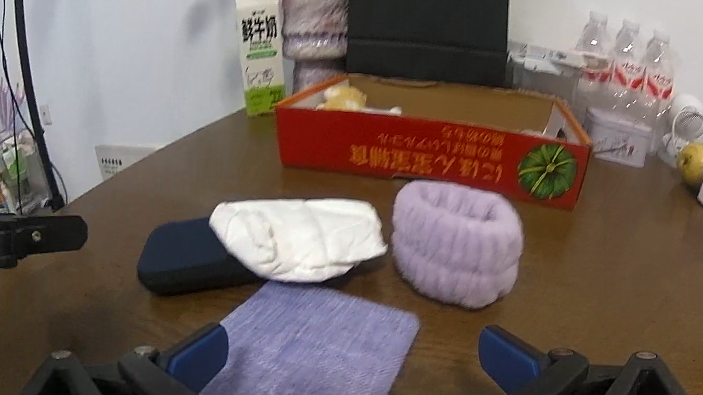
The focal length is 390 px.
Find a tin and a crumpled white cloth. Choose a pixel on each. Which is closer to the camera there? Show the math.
Tin: at (617, 135), depth ~ 45.7 cm
Crumpled white cloth: at (301, 237), depth ~ 23.7 cm
Depths: 23.7 < 45.7
Closer: crumpled white cloth
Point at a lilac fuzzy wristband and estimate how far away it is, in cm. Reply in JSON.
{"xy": [458, 240], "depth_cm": 20.9}
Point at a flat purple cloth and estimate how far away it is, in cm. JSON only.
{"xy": [313, 354], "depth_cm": 18.0}
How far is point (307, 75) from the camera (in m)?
0.618
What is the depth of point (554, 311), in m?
0.229
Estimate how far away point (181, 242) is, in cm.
25.6
